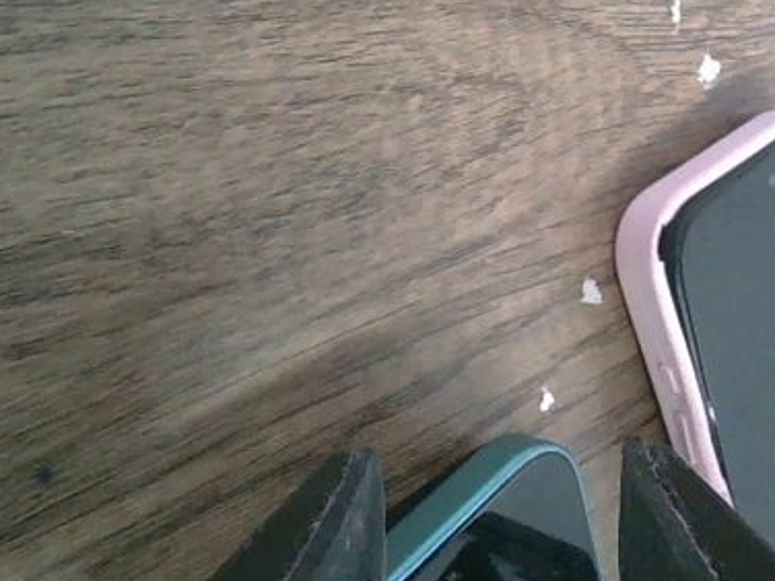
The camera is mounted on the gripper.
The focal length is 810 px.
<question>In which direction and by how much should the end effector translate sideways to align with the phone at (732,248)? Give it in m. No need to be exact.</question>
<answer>Right by 0.05m</answer>
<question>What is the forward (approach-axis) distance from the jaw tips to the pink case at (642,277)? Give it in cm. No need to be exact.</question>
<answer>7cm</answer>
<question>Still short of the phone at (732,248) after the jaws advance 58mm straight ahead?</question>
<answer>Yes</answer>
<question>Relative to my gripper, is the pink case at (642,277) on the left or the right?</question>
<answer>Right</answer>
